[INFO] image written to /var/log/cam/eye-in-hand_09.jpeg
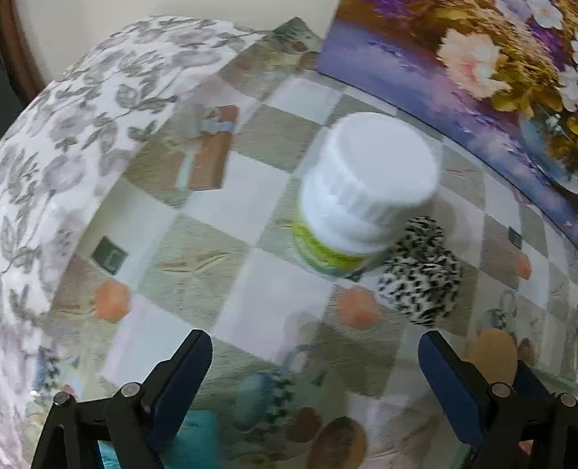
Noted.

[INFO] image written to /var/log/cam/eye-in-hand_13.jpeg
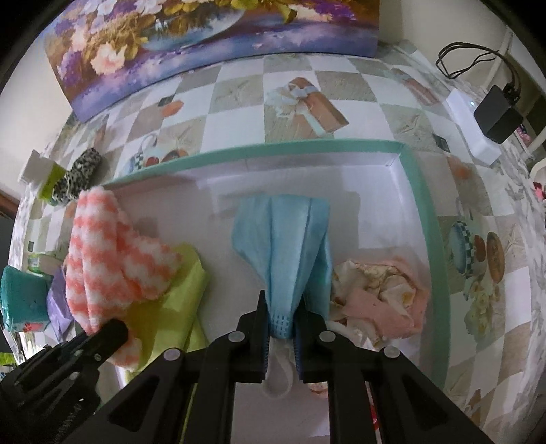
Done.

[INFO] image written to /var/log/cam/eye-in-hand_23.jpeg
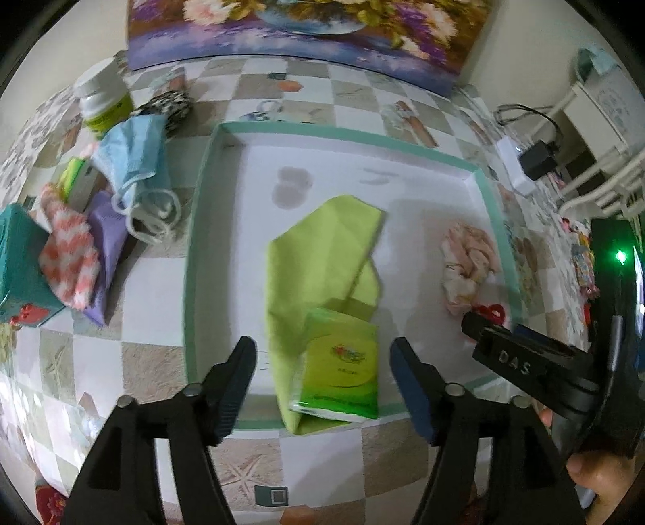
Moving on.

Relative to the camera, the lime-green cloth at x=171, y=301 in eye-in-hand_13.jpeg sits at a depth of 127 millimeters.
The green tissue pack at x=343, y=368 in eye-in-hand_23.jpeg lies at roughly 129 millimeters from the camera.
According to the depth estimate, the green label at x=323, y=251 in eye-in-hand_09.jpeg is 143 millimeters from the camera.
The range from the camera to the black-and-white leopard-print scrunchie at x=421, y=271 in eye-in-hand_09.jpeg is 152 millimeters.
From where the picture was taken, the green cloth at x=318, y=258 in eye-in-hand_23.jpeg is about 182 millimeters away.
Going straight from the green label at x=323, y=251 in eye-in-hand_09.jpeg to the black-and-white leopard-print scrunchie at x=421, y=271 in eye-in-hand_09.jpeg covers 64 millimeters.
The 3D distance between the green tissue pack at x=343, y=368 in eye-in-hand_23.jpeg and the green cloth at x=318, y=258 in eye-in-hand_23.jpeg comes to 84 millimeters.
